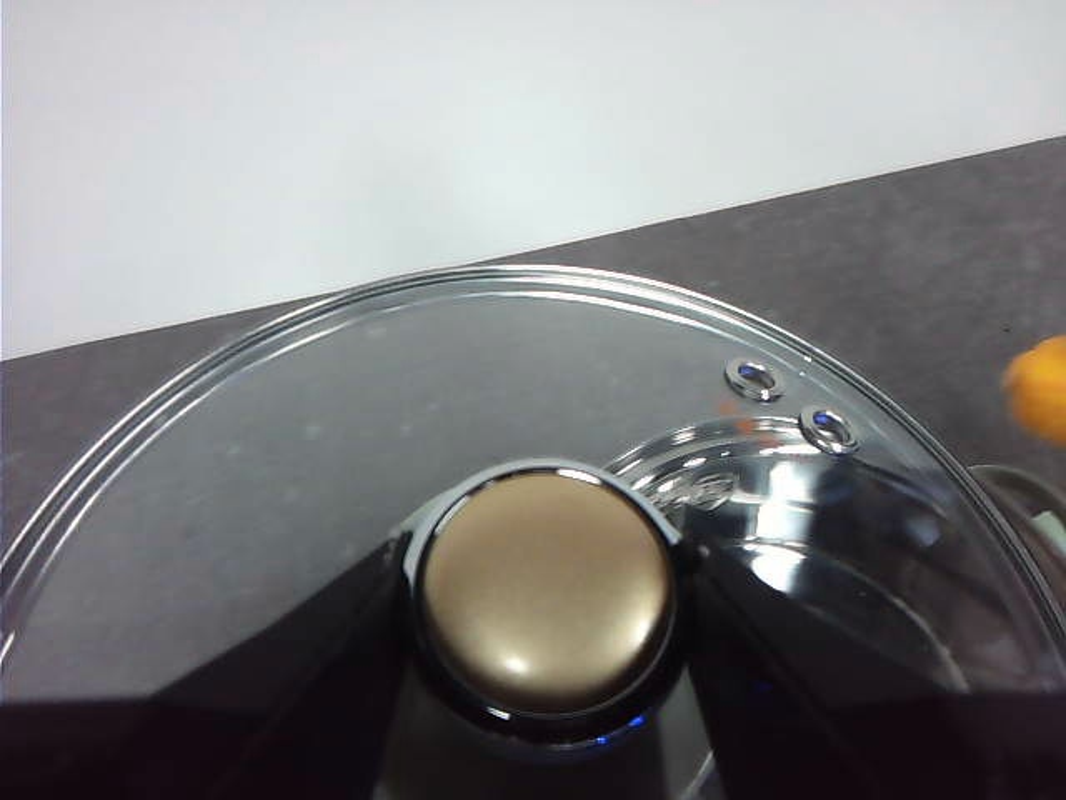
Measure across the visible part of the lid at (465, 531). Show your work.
True span ≈ 22.3 cm
Opposite edges: (22, 531), (1011, 531)
Apparent span = 1011 − 22 = 989 px
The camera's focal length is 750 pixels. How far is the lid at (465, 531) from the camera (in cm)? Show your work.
Depth = focal length × true span / apparent span = 750 × 22.3 / 989 = 16.9 cm
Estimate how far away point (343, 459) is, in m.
0.19
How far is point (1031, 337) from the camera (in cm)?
66.4
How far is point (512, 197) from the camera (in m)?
0.81
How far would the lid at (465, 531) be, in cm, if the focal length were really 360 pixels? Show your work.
Depth = focal length × true span / apparent span = 360 × 22.3 / 989 = 8.1 cm
